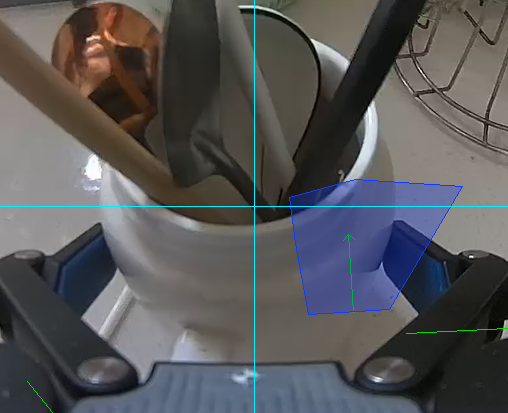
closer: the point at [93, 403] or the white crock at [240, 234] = The point at [93, 403].
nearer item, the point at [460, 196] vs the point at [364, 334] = The point at [364, 334].
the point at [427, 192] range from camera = 25 centimetres.
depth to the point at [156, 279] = 10 centimetres.
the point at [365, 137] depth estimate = 10 centimetres.
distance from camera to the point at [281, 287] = 10 centimetres.
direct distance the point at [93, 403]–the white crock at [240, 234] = 5 centimetres.
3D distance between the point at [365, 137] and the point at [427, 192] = 16 centimetres.
